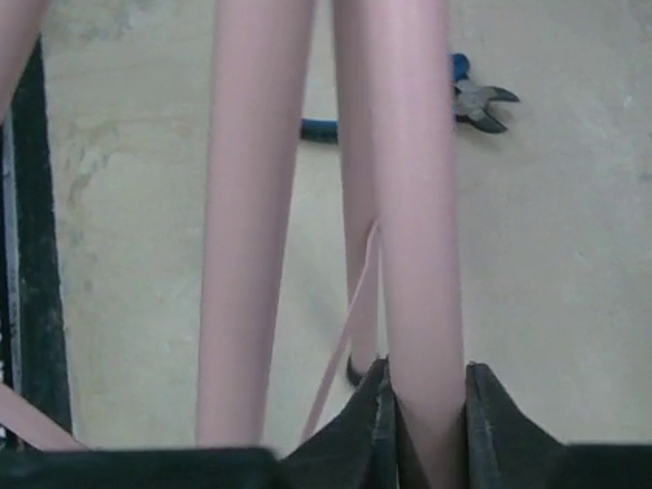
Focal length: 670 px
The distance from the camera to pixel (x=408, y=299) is 10.5 cm.
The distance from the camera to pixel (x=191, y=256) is 44.2 cm.
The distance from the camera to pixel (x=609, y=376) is 35.0 cm.
